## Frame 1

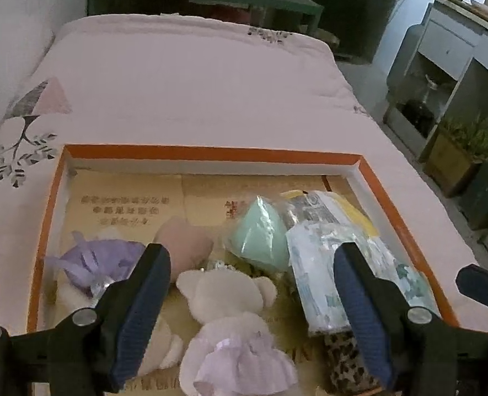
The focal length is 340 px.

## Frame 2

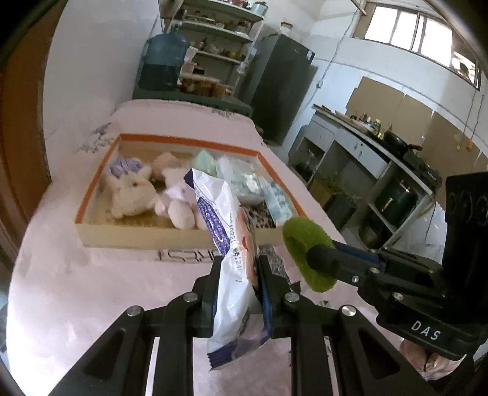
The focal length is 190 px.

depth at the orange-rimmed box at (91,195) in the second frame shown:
17.1 centimetres
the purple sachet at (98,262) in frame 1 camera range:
19.7 centimetres
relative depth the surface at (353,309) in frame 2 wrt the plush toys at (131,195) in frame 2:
-11.7 centimetres
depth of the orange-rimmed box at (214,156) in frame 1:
30.7 centimetres
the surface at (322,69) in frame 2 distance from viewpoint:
175.2 centimetres
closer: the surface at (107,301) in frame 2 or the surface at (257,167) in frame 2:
The surface at (107,301) in frame 2
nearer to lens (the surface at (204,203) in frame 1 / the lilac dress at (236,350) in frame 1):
The lilac dress at (236,350) in frame 1
